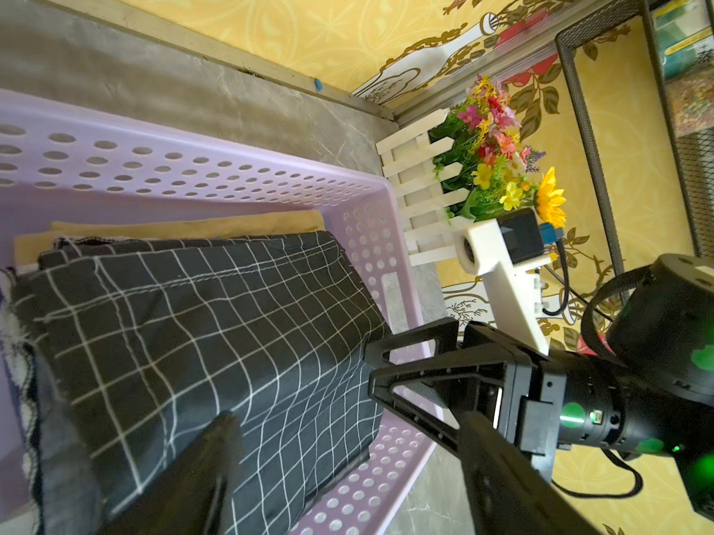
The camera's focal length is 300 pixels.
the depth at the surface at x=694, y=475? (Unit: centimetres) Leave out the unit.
18.8

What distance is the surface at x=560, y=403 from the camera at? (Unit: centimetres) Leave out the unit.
16.7

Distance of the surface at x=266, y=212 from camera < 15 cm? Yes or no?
No.

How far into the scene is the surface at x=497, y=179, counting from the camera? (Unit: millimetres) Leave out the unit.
381

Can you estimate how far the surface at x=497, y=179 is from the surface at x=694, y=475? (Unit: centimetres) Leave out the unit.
29.3

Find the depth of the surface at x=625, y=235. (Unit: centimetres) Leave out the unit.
50.7

